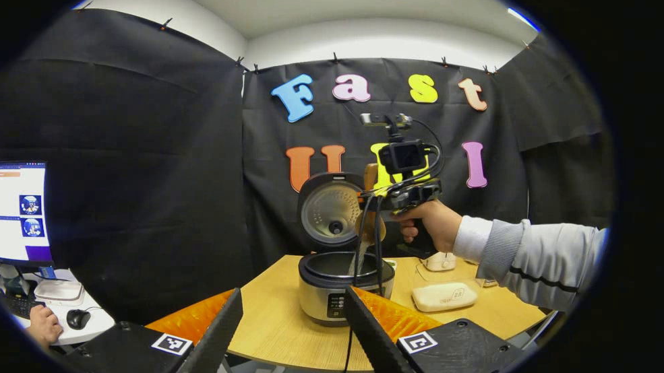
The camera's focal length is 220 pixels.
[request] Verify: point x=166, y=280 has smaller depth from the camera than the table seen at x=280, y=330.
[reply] no
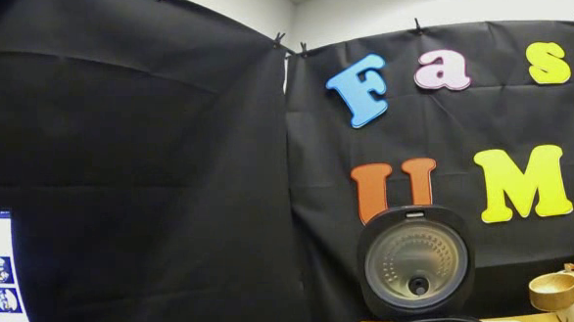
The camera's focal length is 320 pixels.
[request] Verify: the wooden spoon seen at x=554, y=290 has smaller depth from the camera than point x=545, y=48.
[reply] yes
